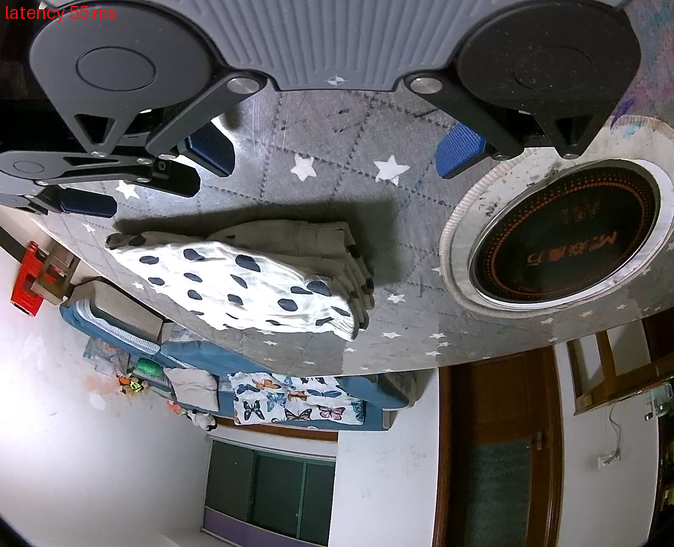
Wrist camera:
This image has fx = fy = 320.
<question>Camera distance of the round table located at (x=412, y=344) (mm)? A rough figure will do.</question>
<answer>476 millimeters from the camera.</answer>
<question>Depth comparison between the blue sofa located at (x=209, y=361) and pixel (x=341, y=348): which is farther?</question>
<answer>The blue sofa located at (x=209, y=361) is farther.</answer>
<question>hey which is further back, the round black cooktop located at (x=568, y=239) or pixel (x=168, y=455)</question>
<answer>It's pixel (x=168, y=455).</answer>
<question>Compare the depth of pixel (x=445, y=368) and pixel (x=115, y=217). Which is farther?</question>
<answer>Pixel (x=445, y=368) is further away.</answer>
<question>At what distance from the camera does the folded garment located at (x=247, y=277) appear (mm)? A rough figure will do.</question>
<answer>Estimated at 263 millimeters.</answer>
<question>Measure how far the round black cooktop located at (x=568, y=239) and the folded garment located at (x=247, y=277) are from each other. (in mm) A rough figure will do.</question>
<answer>About 305 millimeters.</answer>
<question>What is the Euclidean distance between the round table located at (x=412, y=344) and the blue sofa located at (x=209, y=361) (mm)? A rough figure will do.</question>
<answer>Estimated: 2042 millimeters.</answer>
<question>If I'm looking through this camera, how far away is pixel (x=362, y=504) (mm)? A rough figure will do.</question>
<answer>The camera is 1678 millimeters from pixel (x=362, y=504).</answer>
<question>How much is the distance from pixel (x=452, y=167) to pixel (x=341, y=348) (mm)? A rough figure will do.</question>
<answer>Around 436 millimeters, point to point.</answer>
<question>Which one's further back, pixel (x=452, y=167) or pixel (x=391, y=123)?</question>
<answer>Pixel (x=391, y=123).</answer>
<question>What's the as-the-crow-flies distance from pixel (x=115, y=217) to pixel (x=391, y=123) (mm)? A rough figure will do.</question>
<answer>Close to 280 millimeters.</answer>
